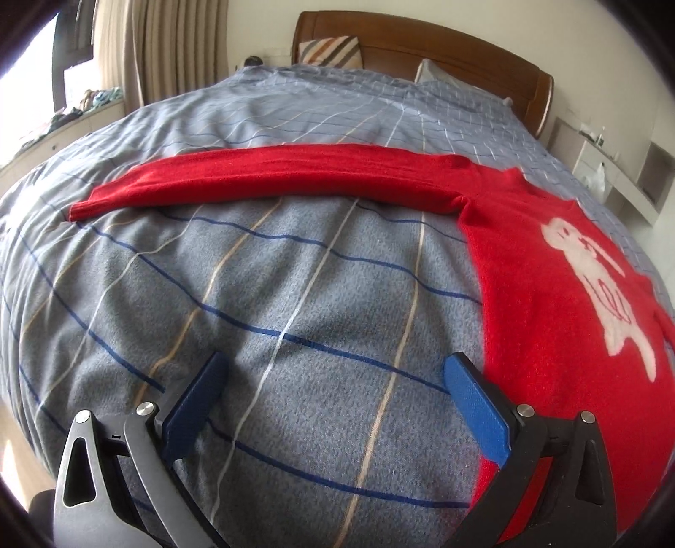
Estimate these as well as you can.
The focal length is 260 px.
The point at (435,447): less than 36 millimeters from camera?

No

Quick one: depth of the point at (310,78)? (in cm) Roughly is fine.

81 centimeters

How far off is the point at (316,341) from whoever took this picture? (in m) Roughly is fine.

0.10 meters

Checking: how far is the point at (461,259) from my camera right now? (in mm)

143 millimeters

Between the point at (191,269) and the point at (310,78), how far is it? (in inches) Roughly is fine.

42 inches

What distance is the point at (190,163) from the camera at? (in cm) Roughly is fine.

18 centimeters

